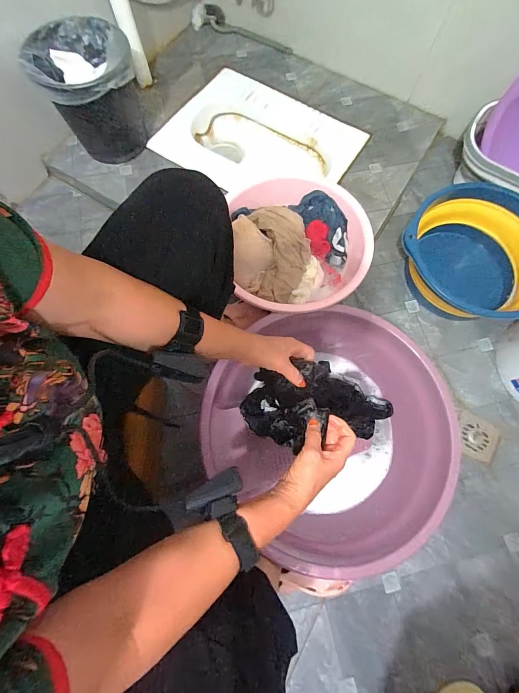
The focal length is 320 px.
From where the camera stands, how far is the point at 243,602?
1.341 ft

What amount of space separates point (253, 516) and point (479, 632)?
661 millimetres

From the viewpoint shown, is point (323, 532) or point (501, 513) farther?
point (501, 513)

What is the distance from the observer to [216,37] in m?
1.072

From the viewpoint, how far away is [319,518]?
708 millimetres

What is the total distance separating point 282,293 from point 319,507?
479 mm

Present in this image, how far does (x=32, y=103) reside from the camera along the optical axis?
0.781m

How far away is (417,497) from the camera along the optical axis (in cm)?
64.1

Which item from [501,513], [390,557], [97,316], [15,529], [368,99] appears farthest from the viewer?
[368,99]

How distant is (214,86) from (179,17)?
28.8 cm

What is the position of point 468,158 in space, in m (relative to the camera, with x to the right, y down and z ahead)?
(0.580, -0.523, 0.860)

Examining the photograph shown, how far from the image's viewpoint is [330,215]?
77.6 cm

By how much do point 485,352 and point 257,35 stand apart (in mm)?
1262

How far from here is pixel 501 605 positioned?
694 mm

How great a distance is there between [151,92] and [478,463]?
4.802 ft

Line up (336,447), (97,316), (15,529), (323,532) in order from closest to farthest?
(15,529) < (97,316) < (336,447) < (323,532)

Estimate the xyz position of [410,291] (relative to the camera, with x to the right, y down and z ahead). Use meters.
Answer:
(0.414, -0.153, 0.871)

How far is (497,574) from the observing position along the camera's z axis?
27.81 inches

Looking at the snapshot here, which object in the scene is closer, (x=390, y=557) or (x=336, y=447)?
(x=336, y=447)

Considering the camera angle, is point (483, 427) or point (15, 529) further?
point (483, 427)

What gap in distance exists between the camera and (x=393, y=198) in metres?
0.890

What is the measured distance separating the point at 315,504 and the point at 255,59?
1.391 m

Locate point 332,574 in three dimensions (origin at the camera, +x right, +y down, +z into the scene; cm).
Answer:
(12.2, 37.4, 55.6)
